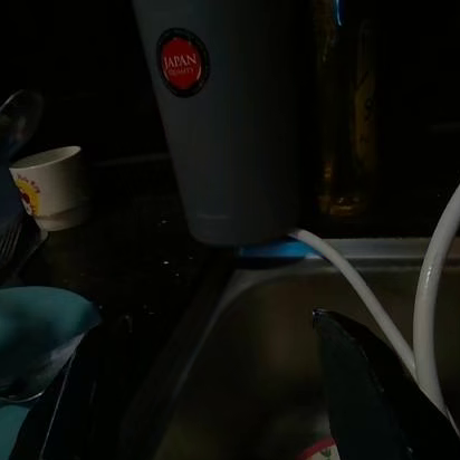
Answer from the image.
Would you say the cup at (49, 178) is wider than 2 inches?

yes

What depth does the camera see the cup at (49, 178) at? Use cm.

It's about 50.2 centimeters away.

